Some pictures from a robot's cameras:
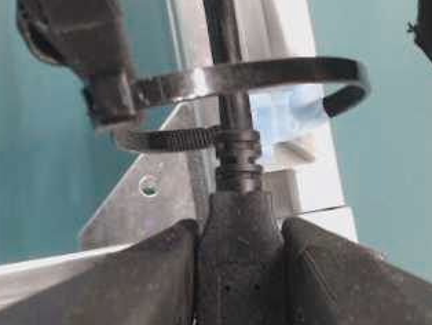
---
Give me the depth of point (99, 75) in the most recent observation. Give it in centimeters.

Roughly 11.6 cm.

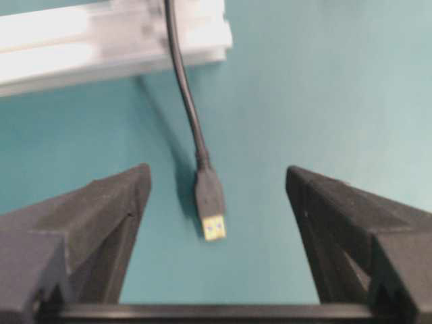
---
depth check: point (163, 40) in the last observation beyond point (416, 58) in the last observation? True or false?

False.

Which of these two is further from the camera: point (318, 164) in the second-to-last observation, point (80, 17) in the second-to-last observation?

It's point (318, 164) in the second-to-last observation.

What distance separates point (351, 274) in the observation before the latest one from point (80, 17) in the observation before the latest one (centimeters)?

Close to 4.5 cm.

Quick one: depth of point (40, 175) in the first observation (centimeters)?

Estimated at 21.5 cm.

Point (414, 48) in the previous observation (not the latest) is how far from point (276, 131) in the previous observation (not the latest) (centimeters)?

Looks like 6.4 cm.

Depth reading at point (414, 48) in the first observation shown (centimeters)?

It's about 23.3 cm away.

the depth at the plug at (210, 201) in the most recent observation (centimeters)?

Depth: 24.5 cm.

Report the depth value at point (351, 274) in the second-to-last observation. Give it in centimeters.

It's 10.6 cm away.

